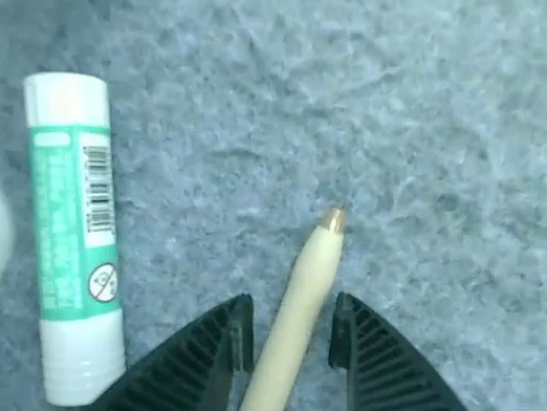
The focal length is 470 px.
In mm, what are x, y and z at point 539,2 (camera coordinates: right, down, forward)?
(68, -52, 120)

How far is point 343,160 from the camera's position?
0.414 feet

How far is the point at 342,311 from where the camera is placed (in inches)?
4.56

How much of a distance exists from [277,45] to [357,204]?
0.048m

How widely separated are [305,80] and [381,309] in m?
0.065

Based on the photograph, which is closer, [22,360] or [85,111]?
[85,111]

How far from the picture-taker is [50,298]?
0.383 ft

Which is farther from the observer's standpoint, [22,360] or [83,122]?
[22,360]

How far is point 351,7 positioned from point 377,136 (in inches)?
1.36

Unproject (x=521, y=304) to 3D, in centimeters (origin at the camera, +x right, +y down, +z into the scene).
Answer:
(6.5, 2.6, 12.2)

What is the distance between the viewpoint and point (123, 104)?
0.437ft

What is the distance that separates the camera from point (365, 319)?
0.374 feet

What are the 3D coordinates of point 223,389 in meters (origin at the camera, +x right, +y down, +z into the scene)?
(-0.011, 0.041, 0.104)

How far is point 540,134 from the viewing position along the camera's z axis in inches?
4.75

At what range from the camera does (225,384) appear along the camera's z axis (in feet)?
0.347

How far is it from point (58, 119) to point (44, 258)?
3.4 centimetres

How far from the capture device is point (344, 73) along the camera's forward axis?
0.126 metres

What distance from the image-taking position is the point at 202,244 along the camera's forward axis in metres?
0.131

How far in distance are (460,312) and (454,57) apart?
2.63 inches
